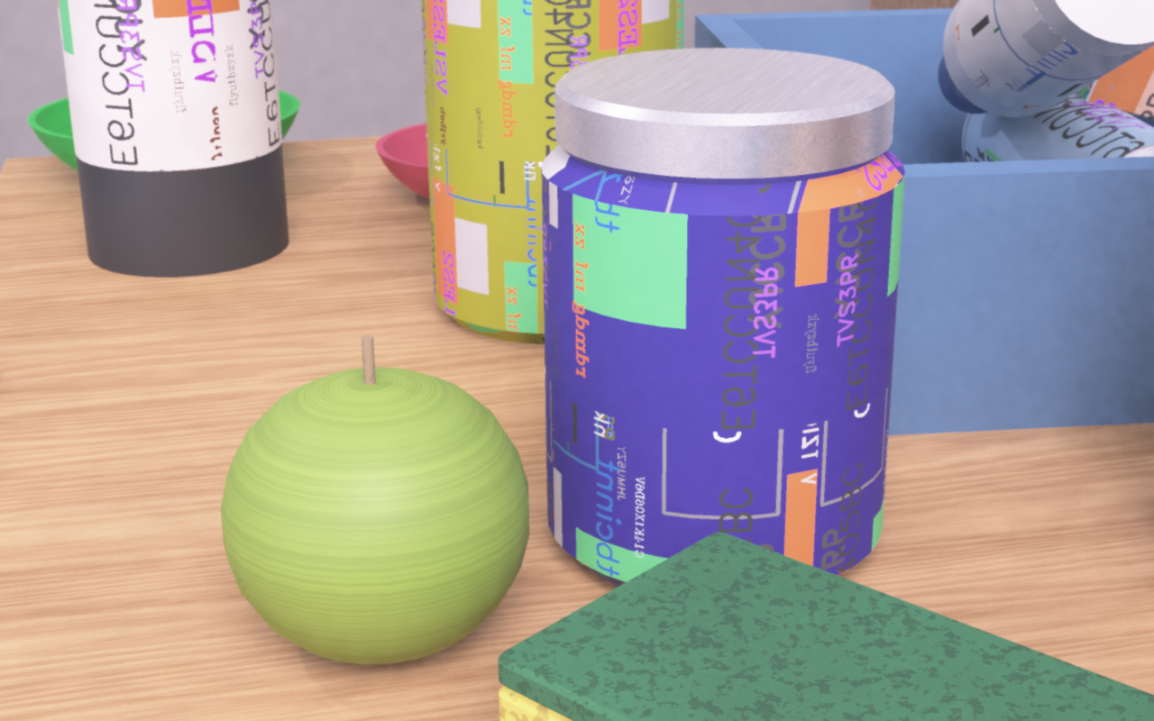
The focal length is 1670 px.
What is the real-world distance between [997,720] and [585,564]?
0.128 metres

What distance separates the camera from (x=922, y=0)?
338.5 centimetres

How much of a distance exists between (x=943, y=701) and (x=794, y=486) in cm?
8.7

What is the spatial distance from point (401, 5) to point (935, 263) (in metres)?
3.654

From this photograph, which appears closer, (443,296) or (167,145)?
(443,296)

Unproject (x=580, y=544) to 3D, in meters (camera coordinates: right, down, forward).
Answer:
(0.001, 0.043, 0.387)

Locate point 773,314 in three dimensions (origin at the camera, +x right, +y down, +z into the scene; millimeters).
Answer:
(41, -10, 350)

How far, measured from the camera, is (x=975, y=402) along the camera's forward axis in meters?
0.469

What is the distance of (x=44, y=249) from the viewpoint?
642mm

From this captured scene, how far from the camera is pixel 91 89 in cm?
58.9

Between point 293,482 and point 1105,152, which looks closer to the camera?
point 293,482

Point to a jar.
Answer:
(719, 305)

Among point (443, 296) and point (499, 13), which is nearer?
point (499, 13)

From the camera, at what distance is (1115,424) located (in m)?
0.475

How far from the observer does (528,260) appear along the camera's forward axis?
0.524 meters

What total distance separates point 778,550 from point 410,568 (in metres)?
0.088

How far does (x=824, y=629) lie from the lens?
30.9 centimetres

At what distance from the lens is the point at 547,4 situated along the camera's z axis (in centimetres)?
49.4
